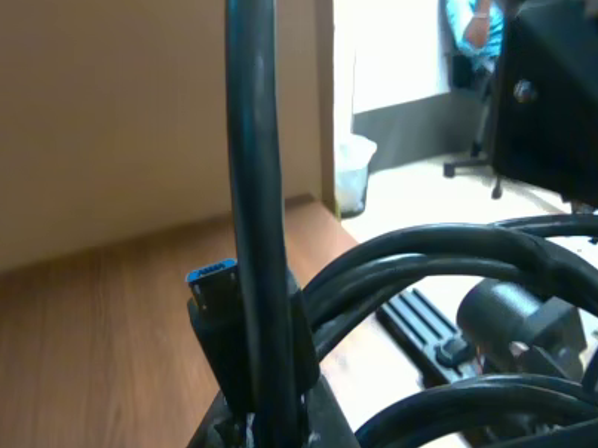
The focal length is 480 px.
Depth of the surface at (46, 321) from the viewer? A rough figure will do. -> From the viewpoint of this photo, the surface at (46, 321) is 65 cm away.
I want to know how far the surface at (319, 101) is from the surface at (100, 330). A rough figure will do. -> The surface at (319, 101) and the surface at (100, 330) are 51 cm apart.
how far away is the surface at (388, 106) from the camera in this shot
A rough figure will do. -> Along the camera's viewing axis, the surface at (388, 106) is 275 cm out.
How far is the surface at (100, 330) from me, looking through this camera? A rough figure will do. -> From the lens, the surface at (100, 330) is about 62 cm away.
